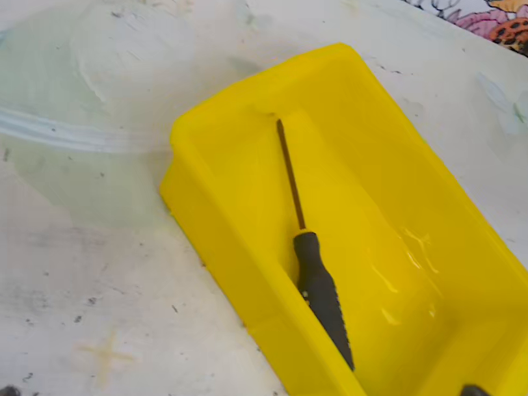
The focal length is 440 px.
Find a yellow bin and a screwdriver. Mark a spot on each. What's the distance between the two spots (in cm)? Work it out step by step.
Yellow bin: pixel (445, 305), depth ≈ 36.6 cm
Screwdriver: pixel (315, 284), depth ≈ 31.0 cm
Difference in the image plane ≈ 12.2 cm
Depth difference = 36.6 - 31.0 = 5.6 cm
Total distance = √(difference in the image plane² + depth difference²) = √(12.2² + 5.6²) = 13.4 cm
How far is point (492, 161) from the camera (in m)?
0.490
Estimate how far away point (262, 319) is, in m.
0.273
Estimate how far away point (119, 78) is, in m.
0.345
